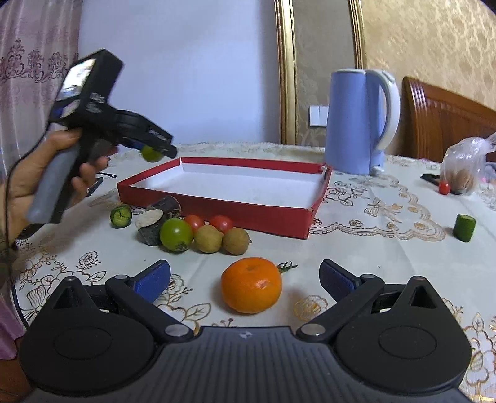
Imagine looking back at the camera from the far side of the scene. Would the orange located at (251, 285) be on your right or left compared to the blue kettle?
Answer: Right.
Using screen coordinates where y increases downward, is the dy needed to move a cursor from the orange located at (251, 285) to the blue kettle negative or positive?
Answer: Negative.
If the orange located at (251, 285) were in the middle of the frame, which direction, right or left, would the camera turn to put the blue kettle there instead?
Answer: Right.
Does the blue kettle fail to be farther from the lens than the orange located at (251, 285)?
Answer: No.
If you index the photo as a matrix with rows counted from the top, does the orange located at (251, 285) sit in a later row than the blue kettle?
Answer: Yes.
